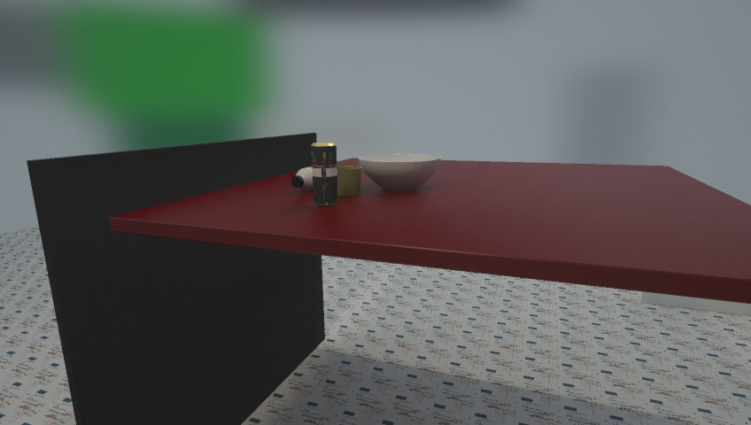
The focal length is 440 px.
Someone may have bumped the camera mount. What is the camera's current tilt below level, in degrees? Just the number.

13

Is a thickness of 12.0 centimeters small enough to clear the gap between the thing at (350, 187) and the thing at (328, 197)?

No

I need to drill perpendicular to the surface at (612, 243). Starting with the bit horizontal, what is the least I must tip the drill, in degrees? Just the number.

90

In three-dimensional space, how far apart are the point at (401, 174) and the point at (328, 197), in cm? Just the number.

22.0

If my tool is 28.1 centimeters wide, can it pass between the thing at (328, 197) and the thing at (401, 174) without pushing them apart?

No

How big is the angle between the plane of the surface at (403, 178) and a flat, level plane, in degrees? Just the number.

49

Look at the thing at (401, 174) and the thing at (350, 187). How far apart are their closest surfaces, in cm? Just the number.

1.2

